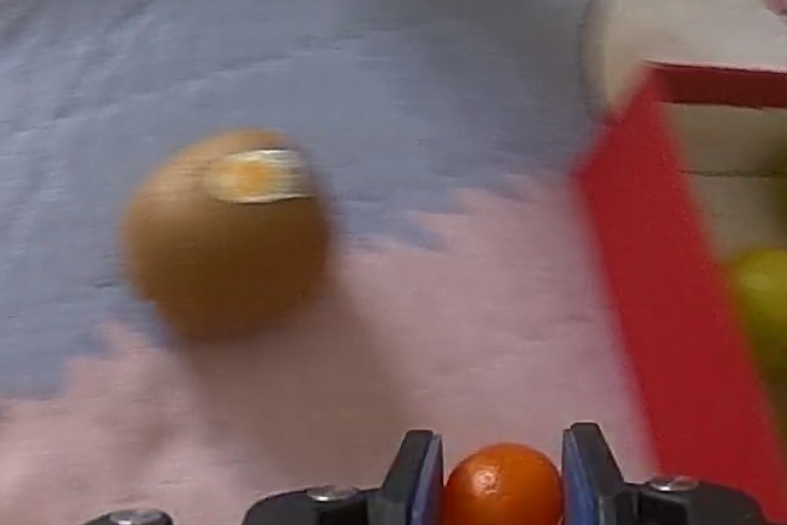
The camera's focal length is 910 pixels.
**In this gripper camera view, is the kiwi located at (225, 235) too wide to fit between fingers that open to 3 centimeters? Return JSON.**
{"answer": true}

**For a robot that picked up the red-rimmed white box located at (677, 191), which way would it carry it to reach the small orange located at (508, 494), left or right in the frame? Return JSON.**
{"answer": "left"}

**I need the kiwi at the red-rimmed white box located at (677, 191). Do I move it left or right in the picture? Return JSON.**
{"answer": "right"}

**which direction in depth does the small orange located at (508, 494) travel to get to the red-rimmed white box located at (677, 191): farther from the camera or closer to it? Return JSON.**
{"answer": "farther"}

